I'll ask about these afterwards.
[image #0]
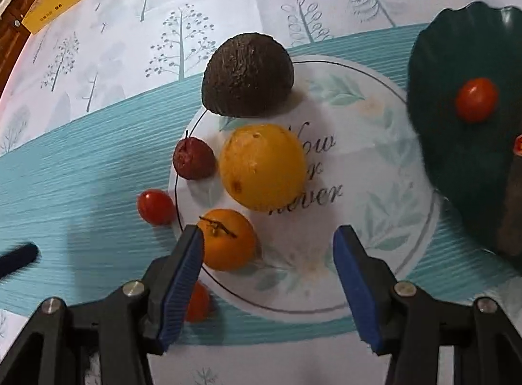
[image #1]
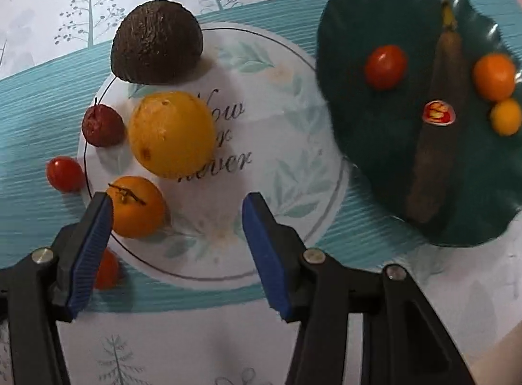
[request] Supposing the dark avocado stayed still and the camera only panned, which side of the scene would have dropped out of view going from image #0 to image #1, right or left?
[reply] left
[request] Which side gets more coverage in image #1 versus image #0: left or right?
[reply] right
